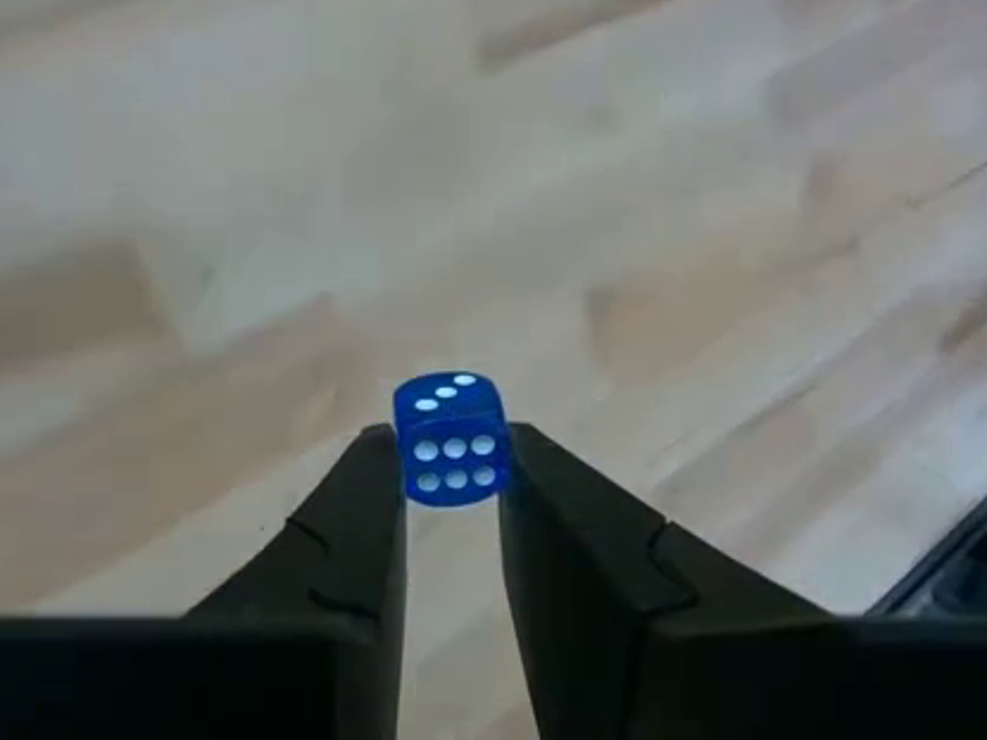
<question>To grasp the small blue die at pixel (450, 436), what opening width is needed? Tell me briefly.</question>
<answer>Something like 15 millimeters.</answer>
